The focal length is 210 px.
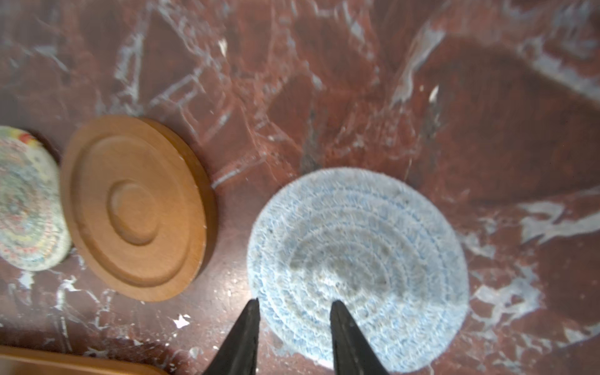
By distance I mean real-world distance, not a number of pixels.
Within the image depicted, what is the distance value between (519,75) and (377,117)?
0.173 feet

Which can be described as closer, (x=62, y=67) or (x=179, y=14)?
(x=179, y=14)

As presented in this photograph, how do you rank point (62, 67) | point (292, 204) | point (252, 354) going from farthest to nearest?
point (62, 67), point (292, 204), point (252, 354)

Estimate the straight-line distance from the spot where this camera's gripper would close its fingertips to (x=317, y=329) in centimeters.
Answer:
3.3

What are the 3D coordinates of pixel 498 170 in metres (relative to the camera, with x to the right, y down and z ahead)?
(0.088, -0.007, 0.090)

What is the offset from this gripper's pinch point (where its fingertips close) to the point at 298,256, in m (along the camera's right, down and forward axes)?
(0.004, -0.017, 0.017)

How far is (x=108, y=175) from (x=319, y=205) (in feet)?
0.428

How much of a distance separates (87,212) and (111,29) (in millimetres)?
107

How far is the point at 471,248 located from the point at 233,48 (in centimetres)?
14.6

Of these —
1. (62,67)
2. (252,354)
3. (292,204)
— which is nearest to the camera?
(252,354)

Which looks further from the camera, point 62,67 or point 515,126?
point 62,67

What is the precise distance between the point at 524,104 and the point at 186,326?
21.5cm

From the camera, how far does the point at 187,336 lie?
0.489 feet

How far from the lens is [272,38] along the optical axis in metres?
0.102

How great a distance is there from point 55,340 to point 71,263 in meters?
0.084

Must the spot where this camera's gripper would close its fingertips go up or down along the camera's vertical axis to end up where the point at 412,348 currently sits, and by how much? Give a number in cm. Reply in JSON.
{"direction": "down", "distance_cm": 2.5}

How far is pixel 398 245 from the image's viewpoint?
98mm

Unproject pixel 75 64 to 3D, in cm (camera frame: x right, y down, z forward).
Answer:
(-13.5, -7.3, 13.2)

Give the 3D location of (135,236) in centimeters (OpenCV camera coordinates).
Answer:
(-10.1, 2.9, 13.7)

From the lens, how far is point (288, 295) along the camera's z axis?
0.382 feet

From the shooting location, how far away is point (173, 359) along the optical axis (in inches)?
6.15

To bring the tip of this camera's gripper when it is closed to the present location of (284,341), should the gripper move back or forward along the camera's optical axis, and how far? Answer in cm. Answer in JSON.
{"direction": "forward", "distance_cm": 2.7}

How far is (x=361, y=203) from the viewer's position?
98 millimetres

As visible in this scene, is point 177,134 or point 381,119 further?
point 177,134

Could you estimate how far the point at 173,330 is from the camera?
15.1cm

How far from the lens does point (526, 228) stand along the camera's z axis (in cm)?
9.1

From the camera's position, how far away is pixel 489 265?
0.317ft
